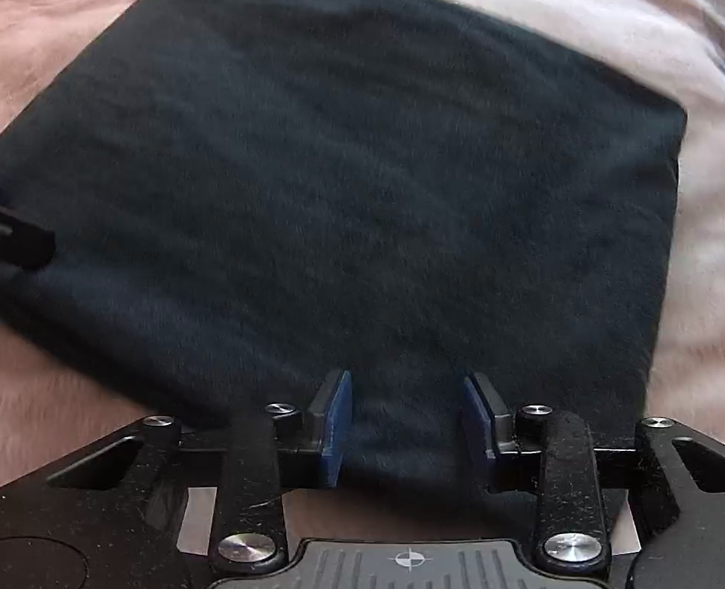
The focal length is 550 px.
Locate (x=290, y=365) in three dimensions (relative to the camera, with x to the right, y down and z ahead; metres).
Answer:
(-0.023, 0.023, 0.174)

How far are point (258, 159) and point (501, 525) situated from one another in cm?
16.2

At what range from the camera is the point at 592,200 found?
7.78 inches

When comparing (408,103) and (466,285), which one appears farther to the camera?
(408,103)

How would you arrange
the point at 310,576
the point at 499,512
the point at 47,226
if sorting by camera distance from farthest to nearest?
the point at 47,226 → the point at 499,512 → the point at 310,576

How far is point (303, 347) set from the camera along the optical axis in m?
0.18

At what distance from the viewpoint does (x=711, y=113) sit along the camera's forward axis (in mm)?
270

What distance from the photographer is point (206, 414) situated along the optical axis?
173mm

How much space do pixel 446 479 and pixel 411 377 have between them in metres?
0.03

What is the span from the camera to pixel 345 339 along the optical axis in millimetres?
178

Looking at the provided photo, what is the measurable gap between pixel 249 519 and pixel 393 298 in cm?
12.3

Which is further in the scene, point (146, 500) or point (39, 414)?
point (39, 414)

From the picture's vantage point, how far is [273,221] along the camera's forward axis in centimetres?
20.0

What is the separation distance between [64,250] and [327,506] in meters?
0.14

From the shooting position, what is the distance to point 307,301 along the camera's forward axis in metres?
0.18

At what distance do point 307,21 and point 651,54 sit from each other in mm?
221

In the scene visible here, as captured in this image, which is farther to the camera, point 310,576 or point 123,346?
point 123,346

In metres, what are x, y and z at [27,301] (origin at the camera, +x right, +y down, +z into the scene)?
(-0.135, 0.006, 0.195)

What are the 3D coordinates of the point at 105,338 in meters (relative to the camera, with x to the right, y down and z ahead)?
(-0.093, 0.017, 0.186)

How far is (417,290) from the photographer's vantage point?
185mm

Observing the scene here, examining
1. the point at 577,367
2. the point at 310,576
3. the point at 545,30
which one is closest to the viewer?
the point at 310,576

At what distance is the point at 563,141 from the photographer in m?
0.21

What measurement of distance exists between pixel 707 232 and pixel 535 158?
0.316 ft
